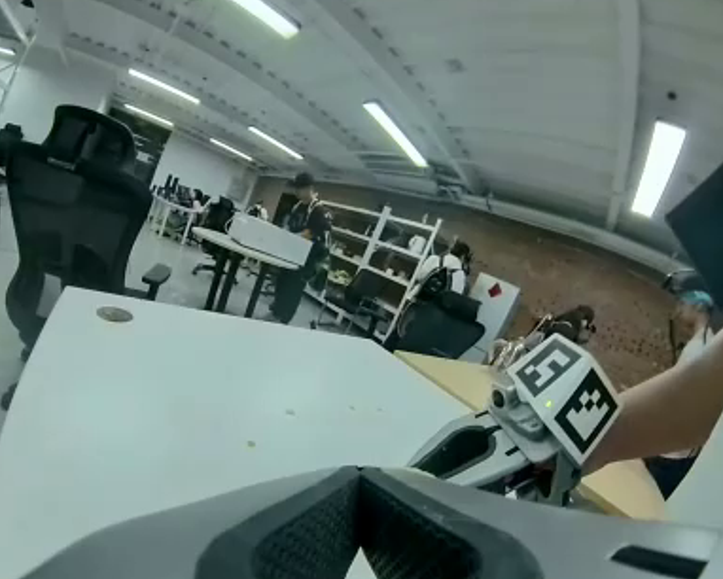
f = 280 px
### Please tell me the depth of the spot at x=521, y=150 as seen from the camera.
281.4 cm

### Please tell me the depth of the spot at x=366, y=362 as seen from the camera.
67.6 cm

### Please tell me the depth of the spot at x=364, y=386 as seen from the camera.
52.4 cm

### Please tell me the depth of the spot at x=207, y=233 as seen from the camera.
218.0 cm

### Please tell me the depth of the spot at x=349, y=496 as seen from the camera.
8.5 cm

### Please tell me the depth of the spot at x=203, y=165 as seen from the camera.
499.7 cm

